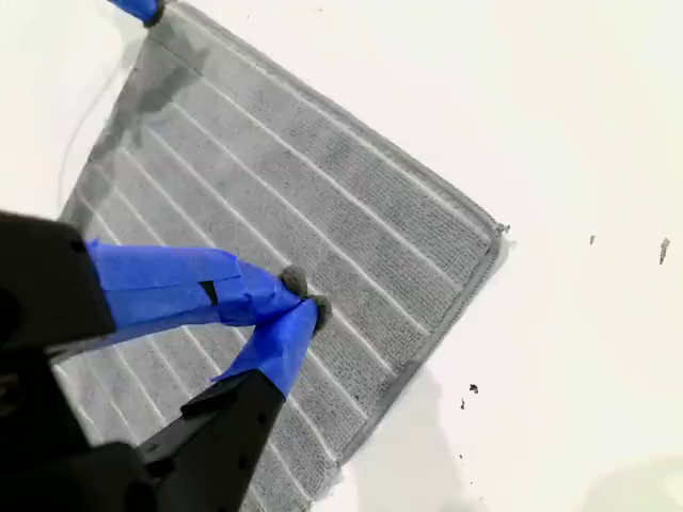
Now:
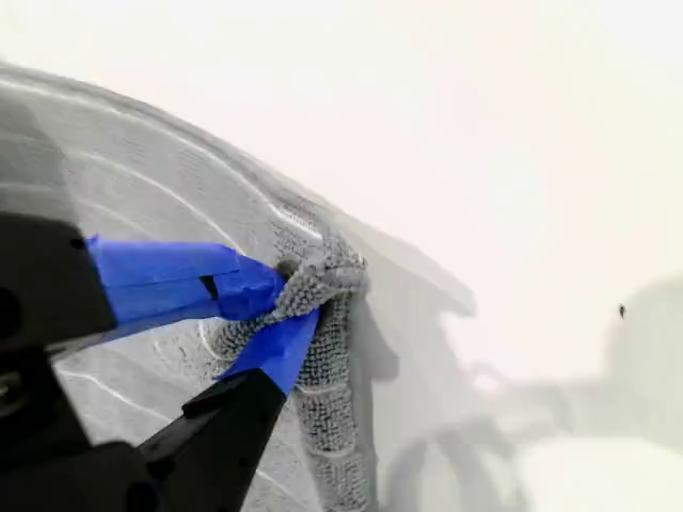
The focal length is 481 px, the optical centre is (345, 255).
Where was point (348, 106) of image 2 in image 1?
[449, 83]
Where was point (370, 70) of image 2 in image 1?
[475, 63]
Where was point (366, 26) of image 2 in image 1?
[484, 31]
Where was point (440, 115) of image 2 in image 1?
[516, 106]
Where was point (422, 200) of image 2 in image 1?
[480, 165]
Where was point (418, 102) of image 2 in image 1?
[503, 94]
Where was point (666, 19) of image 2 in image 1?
out of view
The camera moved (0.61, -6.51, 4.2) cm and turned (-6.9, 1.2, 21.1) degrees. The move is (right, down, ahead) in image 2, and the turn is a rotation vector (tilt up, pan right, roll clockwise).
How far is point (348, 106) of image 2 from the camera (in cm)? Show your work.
Same point in image 1: (449, 83)
Lens distortion: small
With the camera's turn undone = (449, 83) rotated by (6.9, -1.2, -21.1) degrees = (361, -10)
Shift in y = -10 - 106 = -116 px
Pixels from centre = -10 - 255 = -265 px
Depth = (focal length * move down - pixels from centre * move ahead) / shift = (481 * (-6.51) - (-265) * 4.2) / (-116) = (-3131.31 - (-1113)) / (-116) = -2018.31 / (-116) = 17.4 cm
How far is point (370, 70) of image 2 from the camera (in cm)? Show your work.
Same point in image 1: (475, 63)
Lens distortion: small
With the camera's turn undone = (475, 63) rotated by (6.9, -1.2, -21.1) degrees = (379, -41)
Shift in y = -41 - 70 = -111 px
Pixels from centre = -41 - 255 = -296 px
Depth = (focal length * move down - pixels from centre * move ahead) / shift = (481 * (-6.51) - (-296) * 4.2) / (-111) = (-3131.31 - (-1243.2)) / (-111) = -1888.11 / (-111) = 17.0 cm
